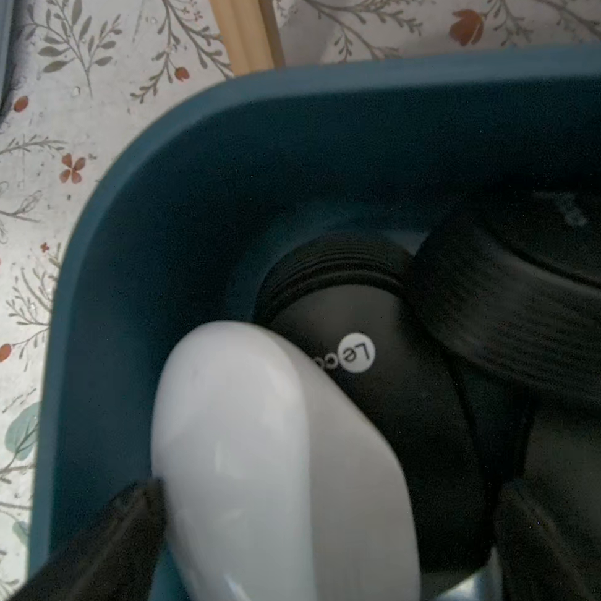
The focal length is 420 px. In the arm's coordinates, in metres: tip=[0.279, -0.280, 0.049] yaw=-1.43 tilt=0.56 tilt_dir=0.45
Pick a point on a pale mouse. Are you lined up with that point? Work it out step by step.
Pale mouse: at (283, 473)
Going straight down, the gripper lands at: (325, 501)
Gap right in the image ~ -0.005 m
Gap up in the image ~ 0.012 m
Image right, in the arm's axes = (cos(yaw), sin(yaw)) = (cos(-1.43), sin(-1.43)) = (0.140, -0.990)
Image up, in the arm's axes = (-sin(yaw), cos(yaw)) = (0.990, 0.140)
Move = gap right * image right + gap up * image up = -0.005 * (0.140, -0.990) + 0.012 * (0.990, 0.140) = (0.011, 0.007) m
Target = tip + move = (0.279, -0.280) + (0.011, 0.007) = (0.290, -0.273) m
Length of the move = sqrt(0.011**2 + 0.007**2) = 0.013 m
Lined up (within 0.02 m)? 0.013 < 0.02, so yes
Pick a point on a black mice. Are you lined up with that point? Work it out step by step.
Black mice: at (406, 390)
Going straight down, the gripper lands at: (325, 501)
Gap right in the image ~ 0.018 m
Gap up in the image ~ 0.022 m
Image right, in the arm's axes = (cos(yaw), sin(yaw)) = (cos(-1.43), sin(-1.43)) = (0.140, -0.990)
Image up, in the arm's axes = (-sin(yaw), cos(yaw)) = (0.990, 0.140)
Move = gap right * image right + gap up * image up = 0.018 * (0.140, -0.990) + 0.022 * (0.990, 0.140) = (0.024, -0.015) m
Target = tip + move = (0.279, -0.280) + (0.024, -0.015) = (0.303, -0.295) m
Length of the move = sqrt(0.024**2 + (-0.015)**2) = 0.028 m
Lined up (within 0.02 m)? 0.028 >= 0.02, so no
